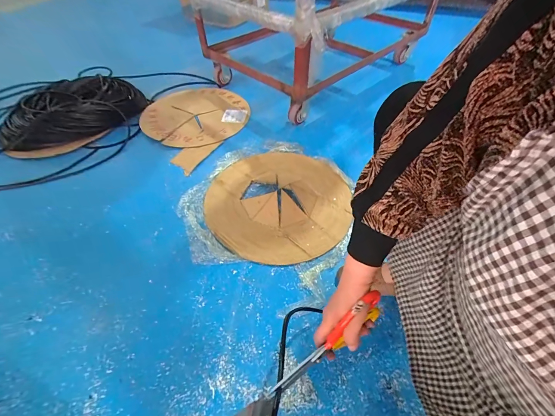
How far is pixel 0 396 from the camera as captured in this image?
533 mm

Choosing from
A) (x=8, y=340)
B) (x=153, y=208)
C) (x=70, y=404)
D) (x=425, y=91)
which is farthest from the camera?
(x=153, y=208)

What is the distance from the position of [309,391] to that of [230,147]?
82.3cm

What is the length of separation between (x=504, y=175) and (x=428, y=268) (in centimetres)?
28.4

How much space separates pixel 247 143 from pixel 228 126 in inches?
5.80

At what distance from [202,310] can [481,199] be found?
606 mm

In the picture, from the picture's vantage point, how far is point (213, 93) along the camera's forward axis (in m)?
1.30

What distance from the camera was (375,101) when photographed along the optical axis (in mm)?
1252

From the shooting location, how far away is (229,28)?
72.73 inches

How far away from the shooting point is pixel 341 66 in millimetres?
1310

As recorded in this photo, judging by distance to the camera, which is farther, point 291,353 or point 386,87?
point 386,87

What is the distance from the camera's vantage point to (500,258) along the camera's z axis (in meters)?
0.19

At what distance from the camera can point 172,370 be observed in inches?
22.11

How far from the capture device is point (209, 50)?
1242 mm

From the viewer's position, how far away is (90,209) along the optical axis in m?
0.85

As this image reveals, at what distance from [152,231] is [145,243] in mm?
41

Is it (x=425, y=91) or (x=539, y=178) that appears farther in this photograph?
(x=425, y=91)

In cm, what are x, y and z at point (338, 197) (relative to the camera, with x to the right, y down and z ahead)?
(20.1, -3.6, 87.9)

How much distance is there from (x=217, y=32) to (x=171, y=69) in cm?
61.1

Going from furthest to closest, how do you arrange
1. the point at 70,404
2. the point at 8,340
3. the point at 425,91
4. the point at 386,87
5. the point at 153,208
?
the point at 386,87 → the point at 153,208 → the point at 8,340 → the point at 70,404 → the point at 425,91

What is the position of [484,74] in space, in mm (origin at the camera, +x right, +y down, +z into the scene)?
(156, -101, 202)

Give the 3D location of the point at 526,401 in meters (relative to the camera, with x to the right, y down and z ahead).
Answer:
(0.219, 0.170, 0.236)
